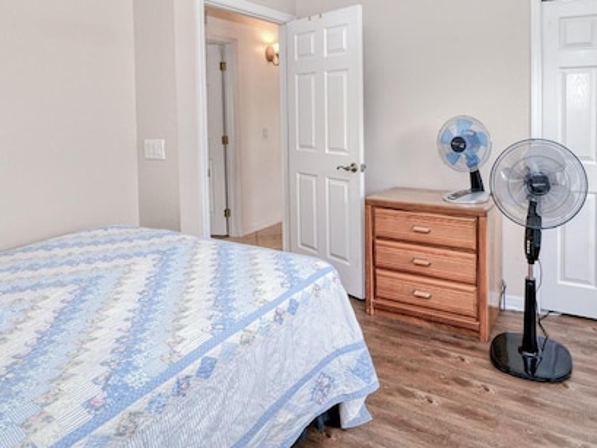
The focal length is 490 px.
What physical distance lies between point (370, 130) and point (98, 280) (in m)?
2.27

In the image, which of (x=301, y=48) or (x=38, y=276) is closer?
(x=38, y=276)

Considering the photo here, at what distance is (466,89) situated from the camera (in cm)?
309

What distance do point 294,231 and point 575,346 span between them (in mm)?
2039

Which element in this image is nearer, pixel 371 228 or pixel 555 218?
pixel 555 218

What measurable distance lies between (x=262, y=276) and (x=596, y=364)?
1.82 m

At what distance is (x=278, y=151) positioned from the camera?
18.4 ft

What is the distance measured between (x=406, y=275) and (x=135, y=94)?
1995mm

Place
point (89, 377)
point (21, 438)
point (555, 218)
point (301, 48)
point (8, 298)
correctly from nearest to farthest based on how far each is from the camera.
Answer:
point (21, 438)
point (89, 377)
point (8, 298)
point (555, 218)
point (301, 48)

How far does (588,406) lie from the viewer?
2.07 metres

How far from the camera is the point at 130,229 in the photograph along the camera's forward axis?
264cm

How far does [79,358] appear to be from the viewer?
1.28 metres

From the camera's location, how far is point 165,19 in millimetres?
2830

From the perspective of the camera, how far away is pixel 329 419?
2.07 m

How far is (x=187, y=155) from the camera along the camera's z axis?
117 inches

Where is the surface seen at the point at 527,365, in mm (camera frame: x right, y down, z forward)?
(1127, 693, 2377)

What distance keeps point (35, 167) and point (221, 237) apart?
111 inches

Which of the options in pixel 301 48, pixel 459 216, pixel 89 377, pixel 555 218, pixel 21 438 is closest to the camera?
pixel 21 438

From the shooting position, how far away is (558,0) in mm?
2716

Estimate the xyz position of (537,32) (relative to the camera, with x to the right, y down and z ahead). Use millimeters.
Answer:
(1443, -1152, 2781)

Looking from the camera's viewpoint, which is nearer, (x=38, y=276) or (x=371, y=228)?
(x=38, y=276)

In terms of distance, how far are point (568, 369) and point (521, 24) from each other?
1993mm

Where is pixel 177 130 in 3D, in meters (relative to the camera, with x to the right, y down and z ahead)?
(-0.70, -0.55, 2.91)
